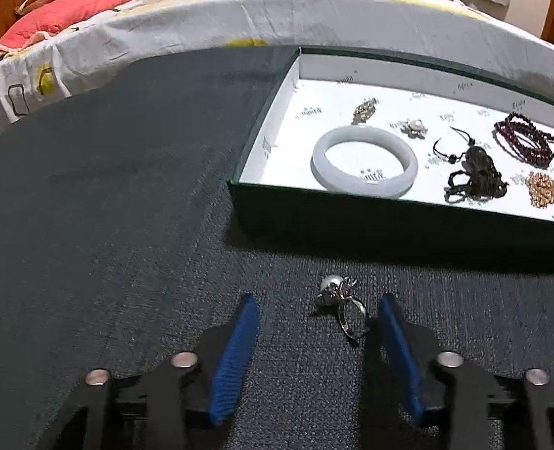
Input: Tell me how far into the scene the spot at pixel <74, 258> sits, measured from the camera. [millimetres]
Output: 158 millimeters
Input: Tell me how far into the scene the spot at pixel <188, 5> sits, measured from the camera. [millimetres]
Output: 452 millimeters
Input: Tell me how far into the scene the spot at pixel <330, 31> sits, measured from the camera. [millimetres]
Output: 433 millimeters
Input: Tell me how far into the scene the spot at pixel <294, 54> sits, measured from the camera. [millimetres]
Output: 259 millimeters
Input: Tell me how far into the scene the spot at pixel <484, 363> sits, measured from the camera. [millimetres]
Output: 104 millimeters
